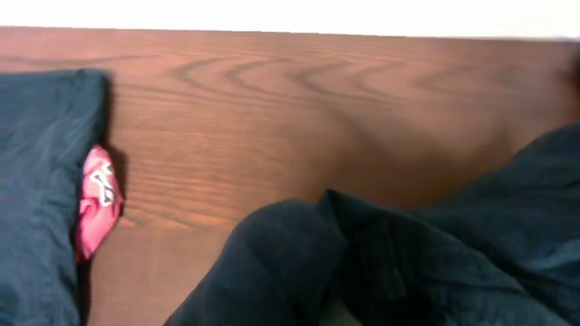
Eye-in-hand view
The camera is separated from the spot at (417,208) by 15.2 inches.
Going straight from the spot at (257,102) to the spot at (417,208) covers 10.8 inches.
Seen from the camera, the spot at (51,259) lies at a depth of 12.7 inches.
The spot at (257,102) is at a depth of 17.9 inches.
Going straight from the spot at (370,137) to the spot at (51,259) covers 16.6 inches.
